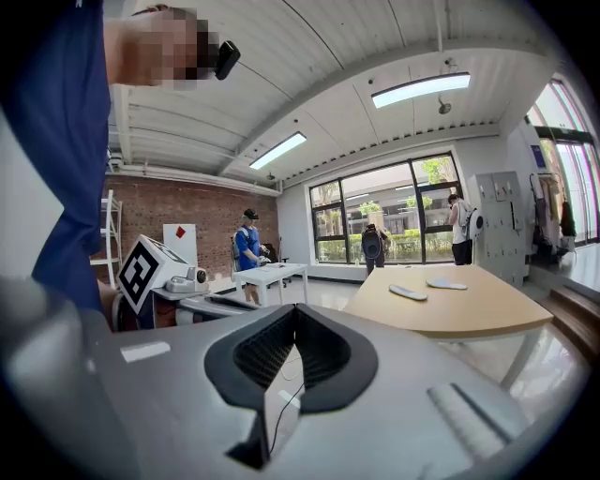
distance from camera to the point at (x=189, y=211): 244 cm
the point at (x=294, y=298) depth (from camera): 256 cm
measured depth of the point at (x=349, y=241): 329 cm
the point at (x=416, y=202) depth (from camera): 233 cm
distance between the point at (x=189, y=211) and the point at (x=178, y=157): 109 cm
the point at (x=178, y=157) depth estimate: 201 cm
